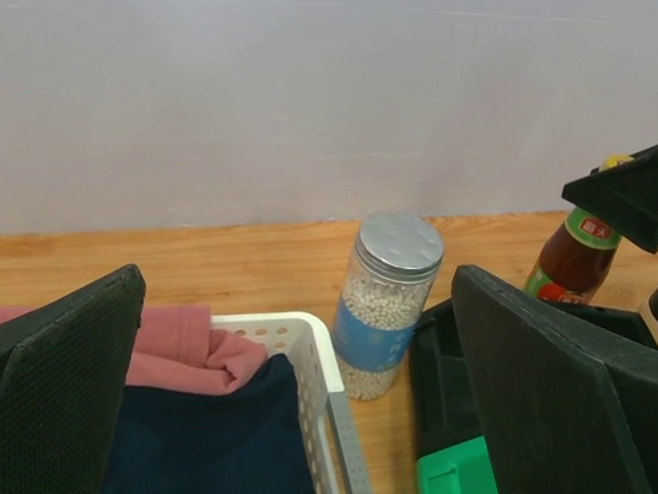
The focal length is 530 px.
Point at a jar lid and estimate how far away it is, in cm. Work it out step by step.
Location: (399, 248)
Endpoints: (357, 234), (443, 256)
Size in the image = √((443 - 357)² + (256 - 234)²) = 89 px
Physical size ≈ 5.7 cm
Distance = focal length × physical size / size in the image = 530 × 5.7 / 89 = 33.9 cm
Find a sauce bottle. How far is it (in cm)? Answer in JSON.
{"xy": [570, 272], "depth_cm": 41.8}
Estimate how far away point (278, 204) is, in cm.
56.4
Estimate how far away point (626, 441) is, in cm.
7.2
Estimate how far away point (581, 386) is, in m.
0.083
